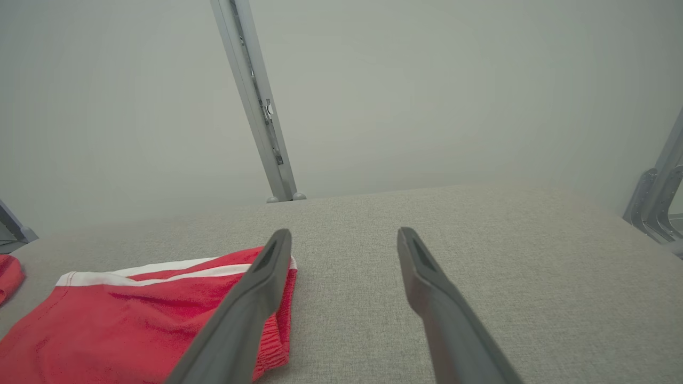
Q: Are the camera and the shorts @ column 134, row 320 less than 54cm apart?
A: Yes.
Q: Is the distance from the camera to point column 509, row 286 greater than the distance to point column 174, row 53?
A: No.
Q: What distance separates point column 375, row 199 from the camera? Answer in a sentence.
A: The depth is 42.8cm.
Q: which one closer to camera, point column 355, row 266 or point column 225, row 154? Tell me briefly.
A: Point column 355, row 266, it seems.
